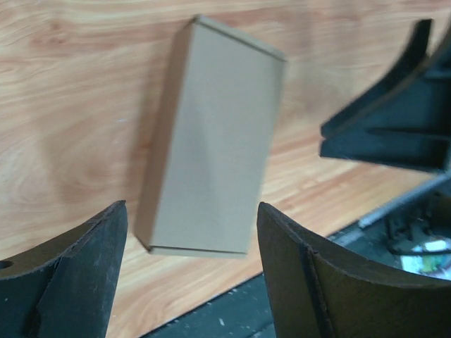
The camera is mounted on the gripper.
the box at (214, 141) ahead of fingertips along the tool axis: 0.09 m.
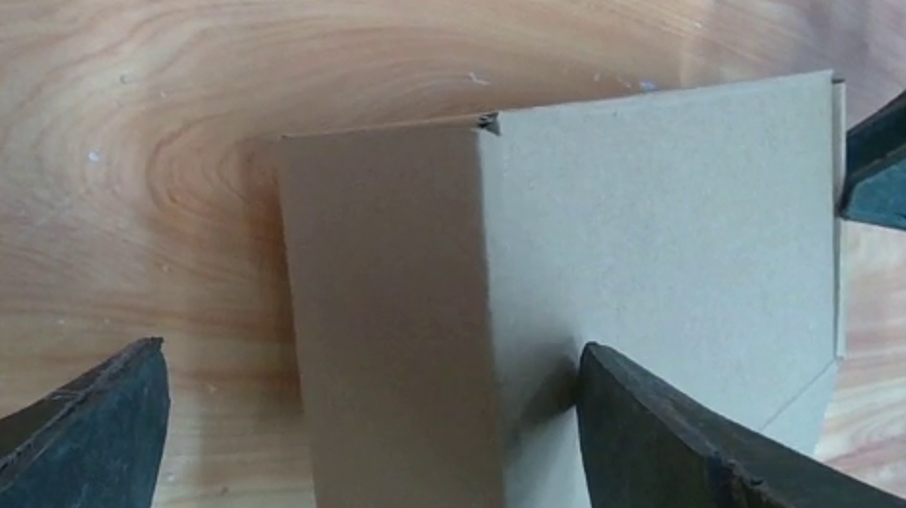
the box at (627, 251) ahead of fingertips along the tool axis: 0.02 m.
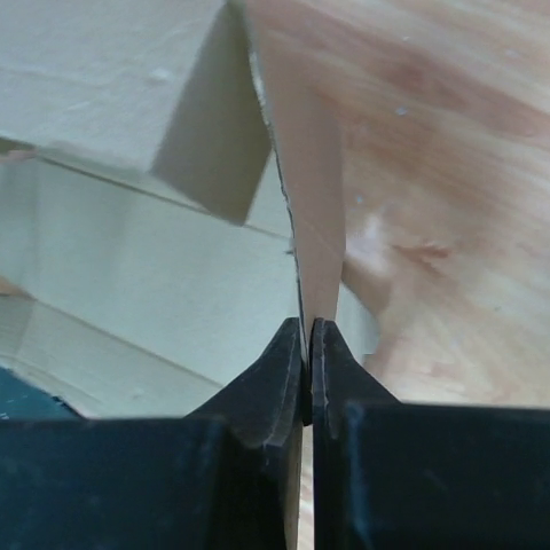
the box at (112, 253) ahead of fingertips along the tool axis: 0.10 m.
